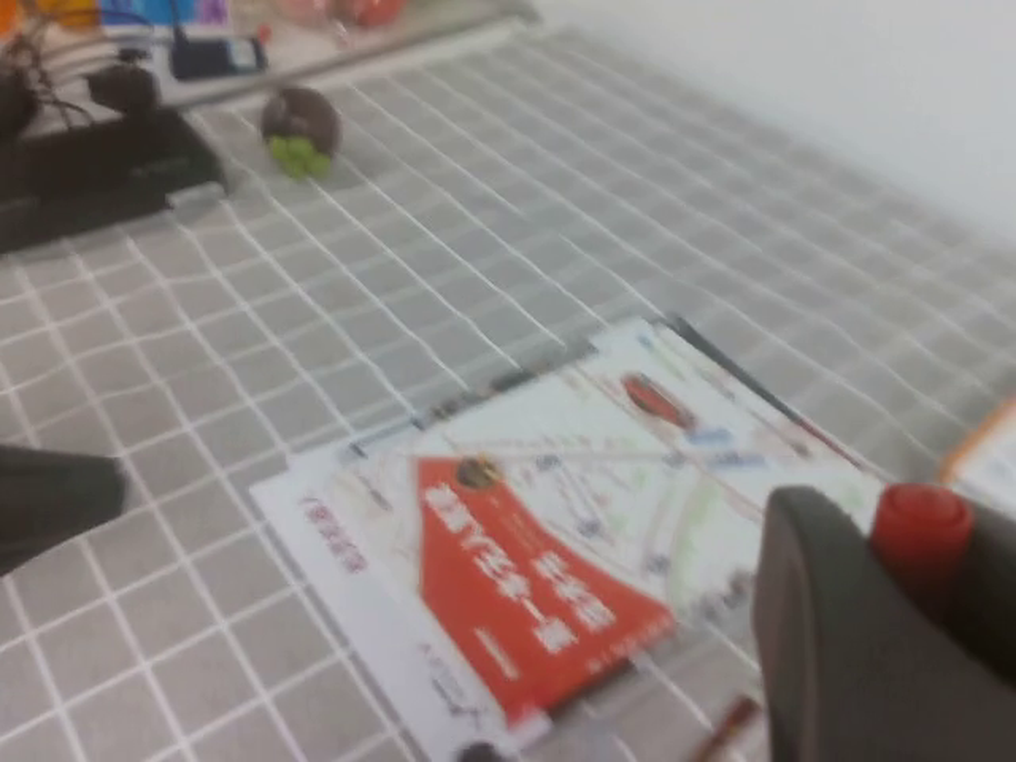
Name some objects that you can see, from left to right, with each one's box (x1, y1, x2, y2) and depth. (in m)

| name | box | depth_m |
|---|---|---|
| red and white poster | [254, 321, 881, 762] | 0.481 |
| dark round fruit | [260, 87, 341, 157] | 0.796 |
| green grape | [281, 156, 306, 179] | 0.806 |
| green grape | [289, 137, 314, 159] | 0.792 |
| green grape | [308, 154, 332, 178] | 0.809 |
| brown stick | [687, 695, 762, 762] | 0.443 |
| orange and white box | [940, 398, 1016, 516] | 0.504 |

